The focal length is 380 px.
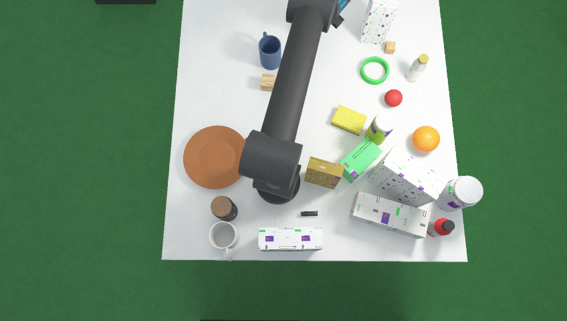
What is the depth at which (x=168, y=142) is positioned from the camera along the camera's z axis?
1919 millimetres

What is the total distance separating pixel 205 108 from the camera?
4.104ft

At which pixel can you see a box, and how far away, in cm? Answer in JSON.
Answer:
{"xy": [290, 239], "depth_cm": 94.0}

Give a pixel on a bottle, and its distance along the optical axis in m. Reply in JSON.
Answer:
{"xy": [440, 227], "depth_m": 1.056}

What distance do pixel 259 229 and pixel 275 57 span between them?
0.56 m

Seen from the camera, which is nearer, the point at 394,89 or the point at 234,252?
the point at 234,252

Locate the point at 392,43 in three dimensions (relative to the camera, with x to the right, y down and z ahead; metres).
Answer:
(0.361, -0.387, 1.272)

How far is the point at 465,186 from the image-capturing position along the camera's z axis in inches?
40.55

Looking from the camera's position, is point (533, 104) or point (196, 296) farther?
point (533, 104)

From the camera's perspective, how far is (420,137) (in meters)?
1.15

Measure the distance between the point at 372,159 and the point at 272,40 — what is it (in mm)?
496

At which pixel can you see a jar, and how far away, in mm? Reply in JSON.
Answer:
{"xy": [460, 194], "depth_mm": 1025}

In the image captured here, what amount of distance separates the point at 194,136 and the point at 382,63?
2.165ft

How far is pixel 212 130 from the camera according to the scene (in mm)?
1215

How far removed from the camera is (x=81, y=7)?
212.2 cm

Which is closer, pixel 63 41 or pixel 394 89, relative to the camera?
pixel 394 89

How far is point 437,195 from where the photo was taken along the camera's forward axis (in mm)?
971

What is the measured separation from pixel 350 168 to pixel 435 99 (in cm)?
39.9

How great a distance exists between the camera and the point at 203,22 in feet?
4.37

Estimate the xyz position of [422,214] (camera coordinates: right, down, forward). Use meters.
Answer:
(0.393, 0.152, 1.085)
